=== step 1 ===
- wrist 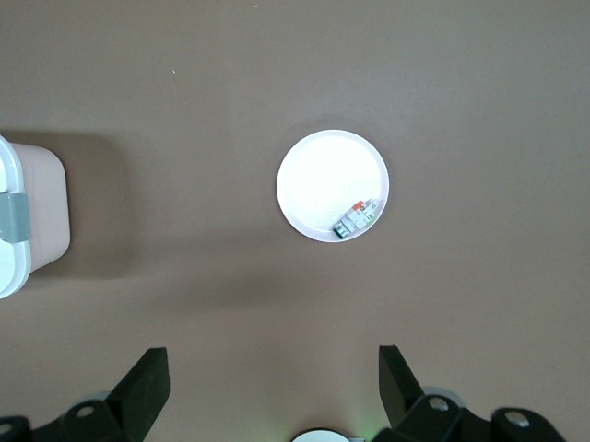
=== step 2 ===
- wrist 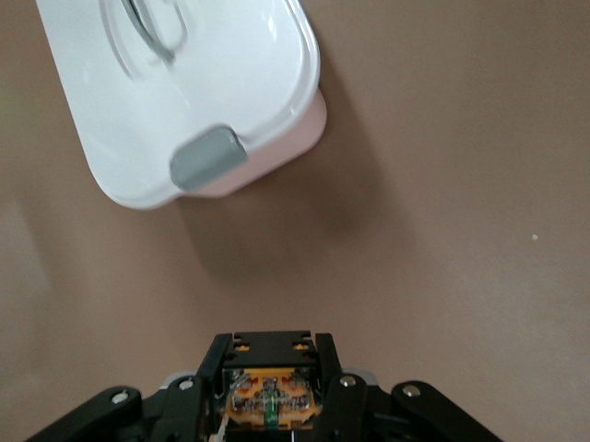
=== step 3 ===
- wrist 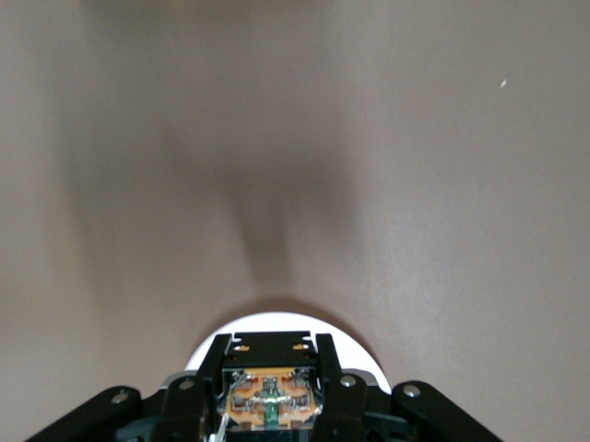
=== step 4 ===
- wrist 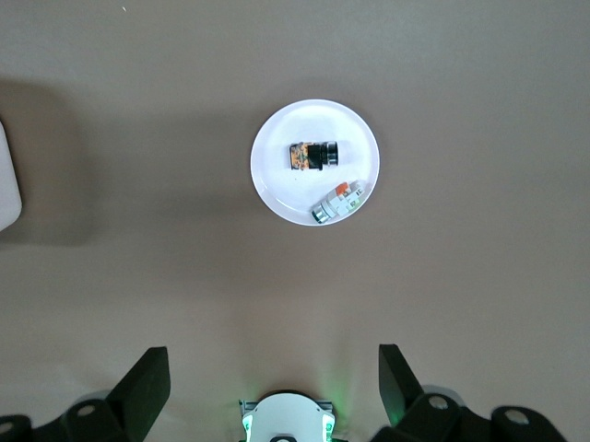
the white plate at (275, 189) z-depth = 54.0 cm
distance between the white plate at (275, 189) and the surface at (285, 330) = 27.0 cm
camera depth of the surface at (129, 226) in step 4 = 57.7 cm
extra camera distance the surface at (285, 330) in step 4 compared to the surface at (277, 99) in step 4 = 15.4 cm
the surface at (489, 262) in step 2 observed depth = 35.7 cm
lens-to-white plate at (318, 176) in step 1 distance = 59.8 cm
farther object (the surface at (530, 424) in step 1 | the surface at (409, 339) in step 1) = the surface at (409, 339) in step 1
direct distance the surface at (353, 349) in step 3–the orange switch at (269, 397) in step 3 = 16.8 cm
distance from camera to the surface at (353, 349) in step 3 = 28.7 cm
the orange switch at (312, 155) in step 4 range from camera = 49.4 cm
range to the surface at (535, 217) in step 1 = 60.6 cm
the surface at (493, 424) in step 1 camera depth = 9.8 cm
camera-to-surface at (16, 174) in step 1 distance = 46.2 cm
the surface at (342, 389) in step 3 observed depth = 11.2 cm
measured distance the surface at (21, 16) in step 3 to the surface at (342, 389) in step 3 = 41.3 cm
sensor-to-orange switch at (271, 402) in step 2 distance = 12.5 cm
